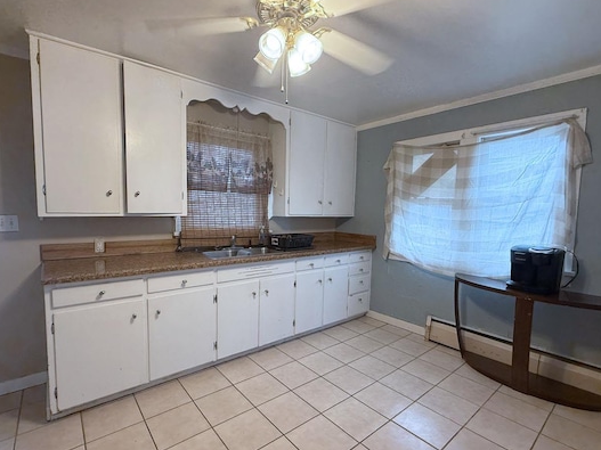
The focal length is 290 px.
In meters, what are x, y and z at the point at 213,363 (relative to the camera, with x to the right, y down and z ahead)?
(-0.74, 1.18, 2.41)

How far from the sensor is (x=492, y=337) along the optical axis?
270 cm

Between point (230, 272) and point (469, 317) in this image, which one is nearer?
point (230, 272)

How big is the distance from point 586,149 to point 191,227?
3228mm

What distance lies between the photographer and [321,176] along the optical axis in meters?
3.45

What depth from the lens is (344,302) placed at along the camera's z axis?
11.1ft

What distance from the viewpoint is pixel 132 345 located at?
6.33 ft

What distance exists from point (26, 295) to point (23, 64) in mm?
1652

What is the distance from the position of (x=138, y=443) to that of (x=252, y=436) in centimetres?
64

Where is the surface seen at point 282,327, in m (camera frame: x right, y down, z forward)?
(-0.19, 1.00, 2.79)

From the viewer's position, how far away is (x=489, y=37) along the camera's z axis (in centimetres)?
187

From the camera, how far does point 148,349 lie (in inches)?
78.8

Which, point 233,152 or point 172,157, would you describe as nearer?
point 172,157

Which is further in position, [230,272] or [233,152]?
[233,152]

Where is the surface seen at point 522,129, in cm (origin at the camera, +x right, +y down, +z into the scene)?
(185, -79, 257)

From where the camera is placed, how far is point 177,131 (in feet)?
7.61

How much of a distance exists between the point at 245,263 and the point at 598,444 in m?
2.50

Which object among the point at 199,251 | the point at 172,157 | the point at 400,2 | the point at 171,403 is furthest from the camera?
the point at 199,251

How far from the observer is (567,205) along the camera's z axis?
232 cm

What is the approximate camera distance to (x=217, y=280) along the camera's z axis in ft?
7.64

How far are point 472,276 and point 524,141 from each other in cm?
120

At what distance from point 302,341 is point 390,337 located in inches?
37.1

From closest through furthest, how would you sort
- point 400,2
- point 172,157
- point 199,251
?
point 400,2 < point 172,157 < point 199,251
